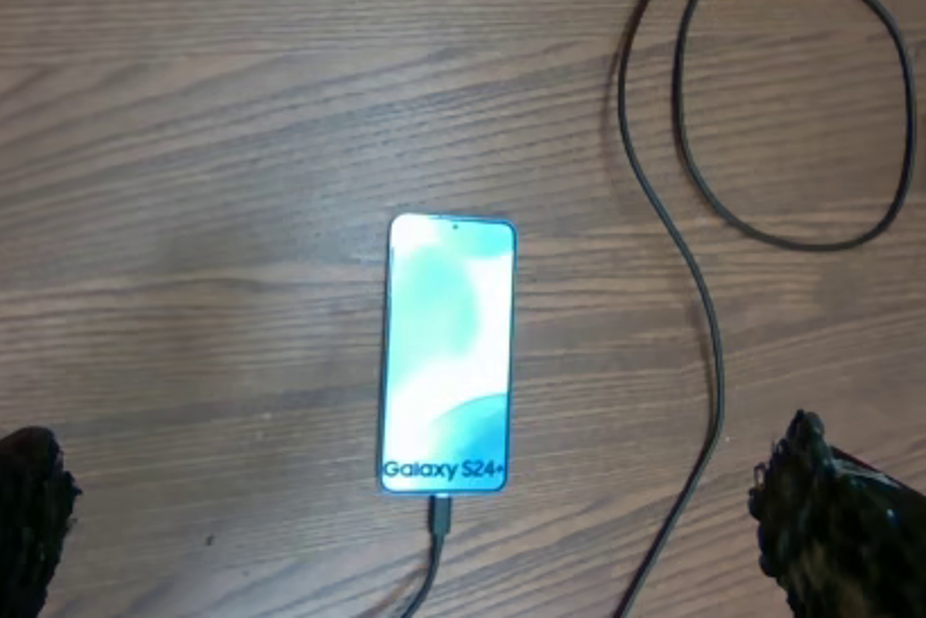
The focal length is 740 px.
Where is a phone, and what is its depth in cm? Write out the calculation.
Location: (451, 252)
Edges: (442, 492), (452, 218)
Span in the image = √((452 − 442)² + (492 − 218)²) = 274 px
Real span ≈ 15.7 cm
Distance from the camera = focal length × real span ÷ span in the image = 740 × 15.7 ÷ 274 = 42.4 cm
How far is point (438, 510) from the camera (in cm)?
41.6
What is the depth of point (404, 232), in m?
0.429
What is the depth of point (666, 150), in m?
0.476
